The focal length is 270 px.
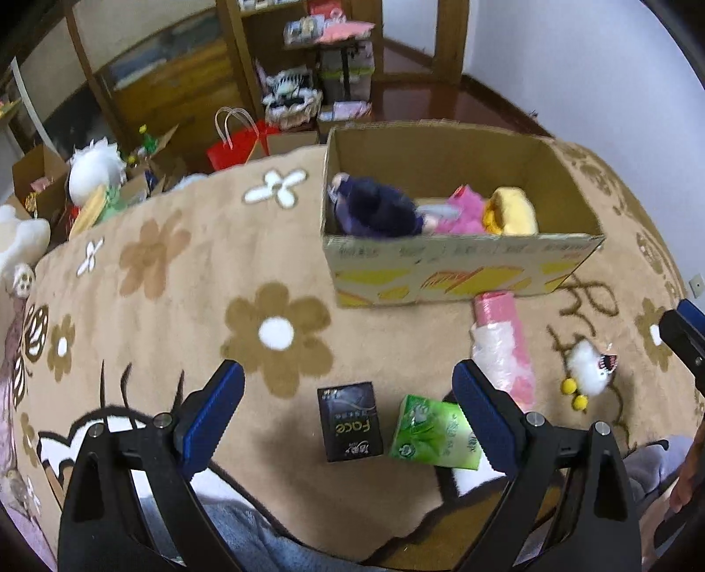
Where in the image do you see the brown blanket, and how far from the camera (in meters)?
(176, 285), 0.283 meters

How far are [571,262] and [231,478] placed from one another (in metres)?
0.369

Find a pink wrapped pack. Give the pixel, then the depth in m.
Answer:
(502,348), 0.208 m

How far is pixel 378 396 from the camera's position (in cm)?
22.0

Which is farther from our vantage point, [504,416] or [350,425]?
[350,425]

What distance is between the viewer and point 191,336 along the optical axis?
0.828 ft

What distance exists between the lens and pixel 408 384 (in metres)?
0.223

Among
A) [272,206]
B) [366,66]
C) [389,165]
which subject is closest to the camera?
[389,165]

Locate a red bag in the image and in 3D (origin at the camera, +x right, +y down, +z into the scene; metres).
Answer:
(234, 144), at (-0.350, -0.435, 0.693)

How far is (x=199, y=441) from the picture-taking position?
65 millimetres

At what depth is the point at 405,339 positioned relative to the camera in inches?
9.56

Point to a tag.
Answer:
(588, 370)

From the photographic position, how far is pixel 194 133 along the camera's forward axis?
3.405 feet

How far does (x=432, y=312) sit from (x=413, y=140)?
0.570 feet

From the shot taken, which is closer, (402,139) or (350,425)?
(350,425)

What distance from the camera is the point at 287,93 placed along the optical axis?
0.946 metres

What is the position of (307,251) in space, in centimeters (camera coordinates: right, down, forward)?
(-4.6, -4.0, 29.6)

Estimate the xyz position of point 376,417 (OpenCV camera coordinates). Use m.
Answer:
(0.021, 0.102, 0.195)

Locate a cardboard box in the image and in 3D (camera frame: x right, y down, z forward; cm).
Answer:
(463, 268), at (8.7, -1.5, 19.5)

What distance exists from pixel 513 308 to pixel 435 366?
95 millimetres

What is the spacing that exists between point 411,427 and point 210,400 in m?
0.153

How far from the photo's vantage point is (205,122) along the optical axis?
1009 millimetres

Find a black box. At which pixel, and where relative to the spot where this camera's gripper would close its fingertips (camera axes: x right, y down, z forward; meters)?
[350,420], offset (0.002, 0.069, 0.063)
